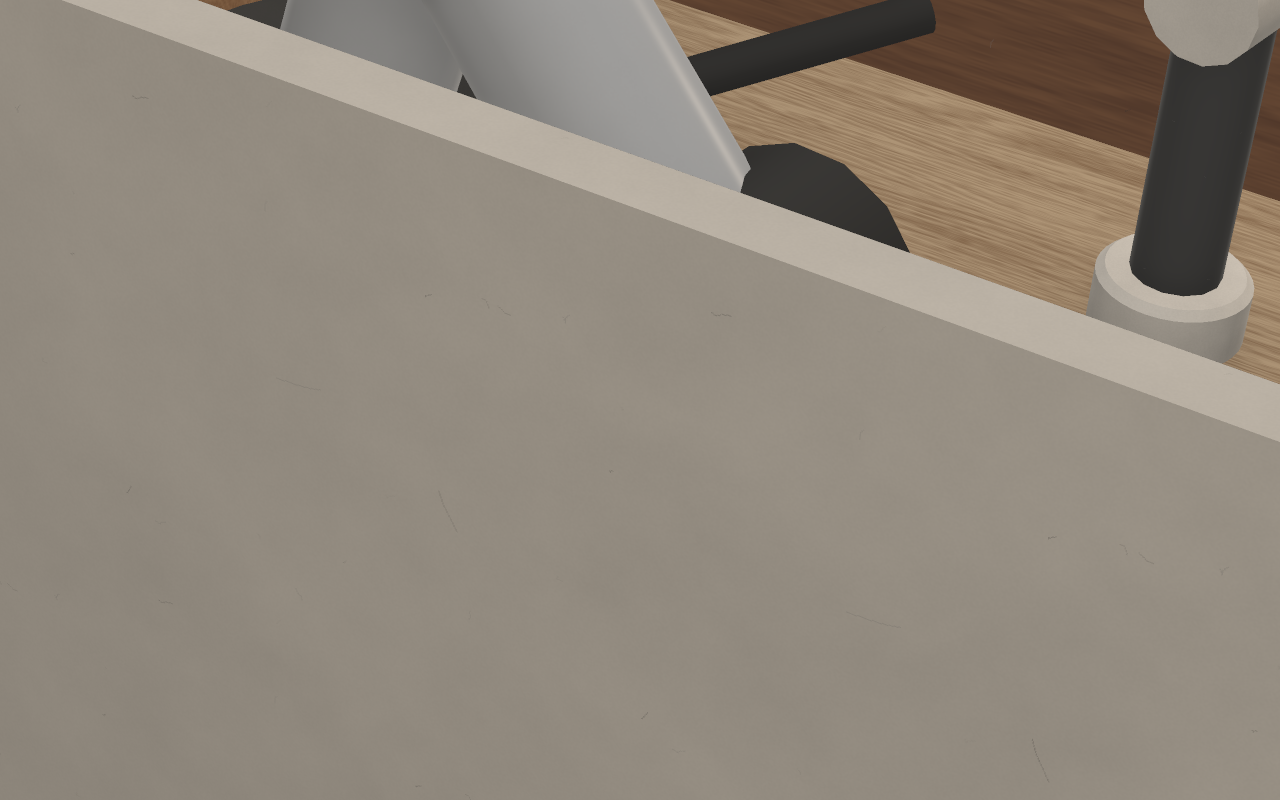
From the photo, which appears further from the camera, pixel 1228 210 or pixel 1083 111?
pixel 1083 111

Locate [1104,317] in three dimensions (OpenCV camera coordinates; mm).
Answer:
(213, -38, 1306)

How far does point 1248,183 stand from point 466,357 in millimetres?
1161

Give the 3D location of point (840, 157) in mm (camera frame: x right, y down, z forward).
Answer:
(101, -123, 1440)

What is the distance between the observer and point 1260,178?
1774 mm

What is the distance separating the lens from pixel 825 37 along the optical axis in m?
1.413

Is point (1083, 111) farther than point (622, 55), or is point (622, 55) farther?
point (1083, 111)

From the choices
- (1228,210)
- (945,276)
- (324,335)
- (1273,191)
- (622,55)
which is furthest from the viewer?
(1273,191)

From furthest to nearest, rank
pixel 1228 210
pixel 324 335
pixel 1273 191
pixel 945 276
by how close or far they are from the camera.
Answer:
pixel 1273 191, pixel 1228 210, pixel 324 335, pixel 945 276

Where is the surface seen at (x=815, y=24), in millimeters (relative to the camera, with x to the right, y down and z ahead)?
(87, -187, 1417)

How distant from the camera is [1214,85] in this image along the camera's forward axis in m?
1.229

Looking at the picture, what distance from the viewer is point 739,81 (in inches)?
55.47

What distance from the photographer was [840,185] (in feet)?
2.592

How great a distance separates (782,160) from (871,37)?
638 millimetres

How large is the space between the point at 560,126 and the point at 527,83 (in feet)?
0.053

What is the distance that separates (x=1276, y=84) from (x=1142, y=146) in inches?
4.07

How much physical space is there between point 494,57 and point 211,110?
0.111 meters

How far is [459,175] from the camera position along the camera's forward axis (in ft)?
2.224

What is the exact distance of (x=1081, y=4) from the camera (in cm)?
177.7

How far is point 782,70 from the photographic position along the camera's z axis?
141.3 centimetres

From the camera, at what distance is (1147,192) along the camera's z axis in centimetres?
128.1

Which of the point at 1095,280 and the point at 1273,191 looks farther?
the point at 1273,191

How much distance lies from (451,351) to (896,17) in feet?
2.471
